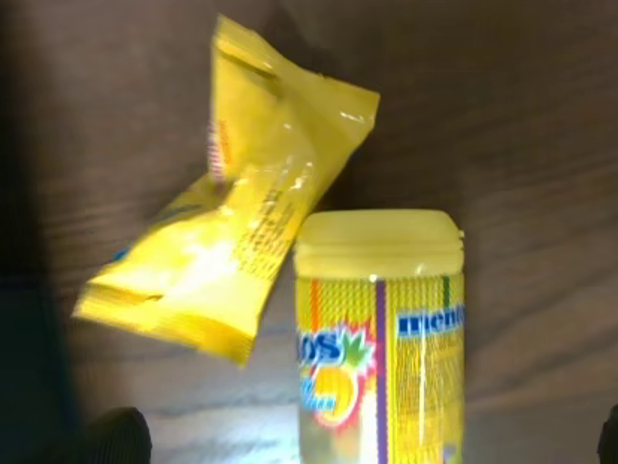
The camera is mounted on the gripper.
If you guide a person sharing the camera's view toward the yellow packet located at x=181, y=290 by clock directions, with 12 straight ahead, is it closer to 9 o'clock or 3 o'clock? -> 9 o'clock
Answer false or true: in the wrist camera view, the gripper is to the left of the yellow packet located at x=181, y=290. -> false
